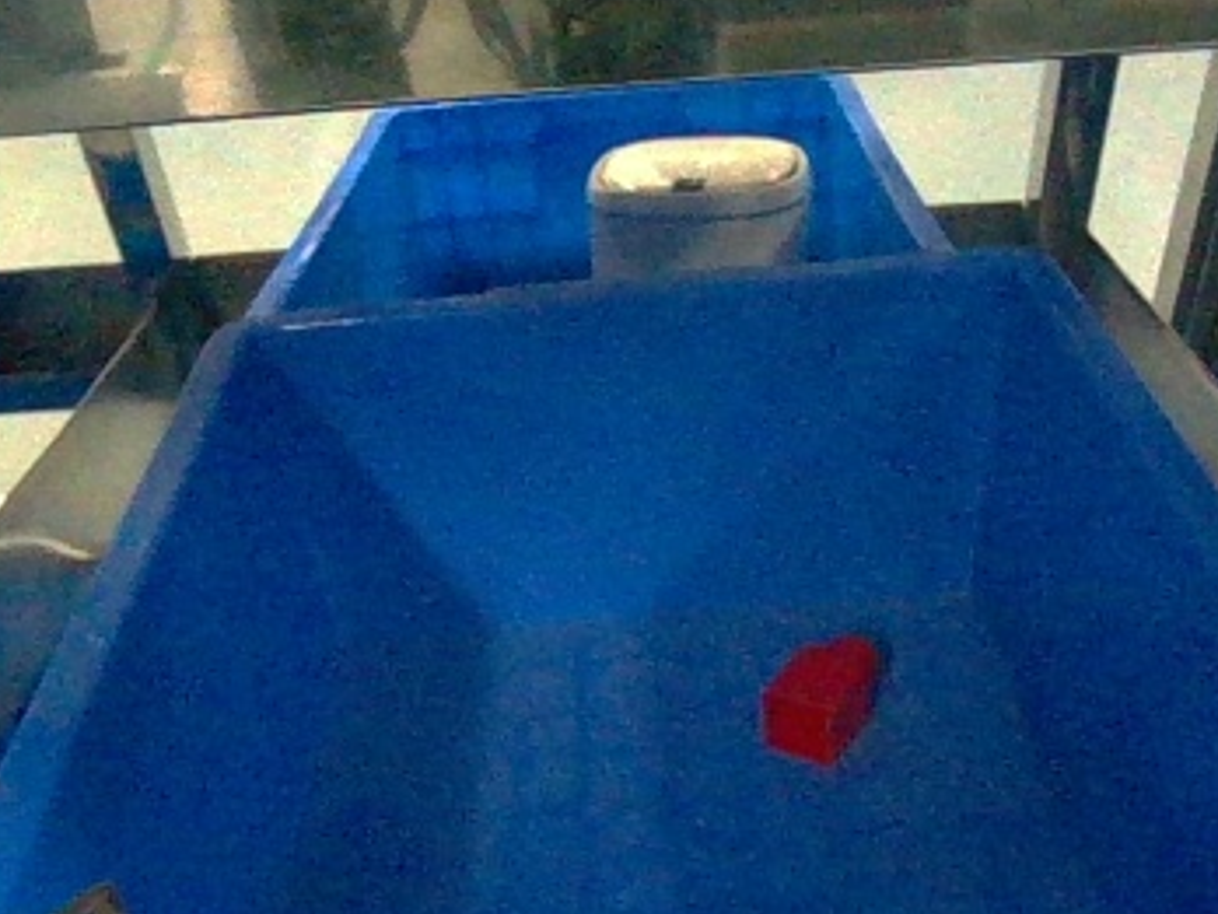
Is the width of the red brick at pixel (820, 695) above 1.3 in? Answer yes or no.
Yes.
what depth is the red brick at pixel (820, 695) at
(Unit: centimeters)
58.5
